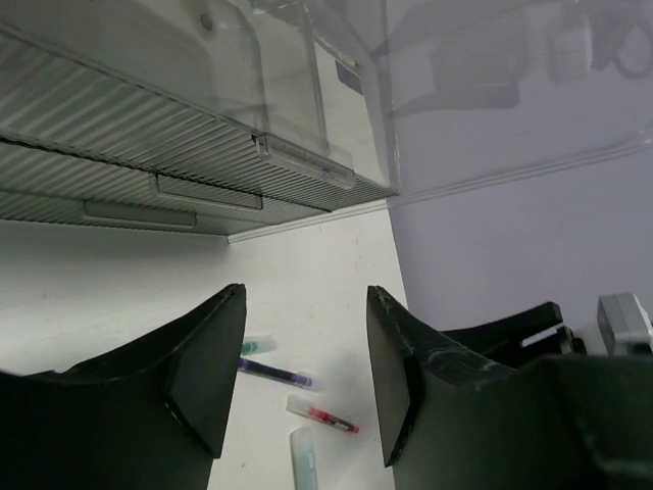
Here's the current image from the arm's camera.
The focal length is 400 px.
forward end effector travel left to the green marker located at (259, 344): 3.1 in
the green marker located at (259, 344) left or right of hand: left
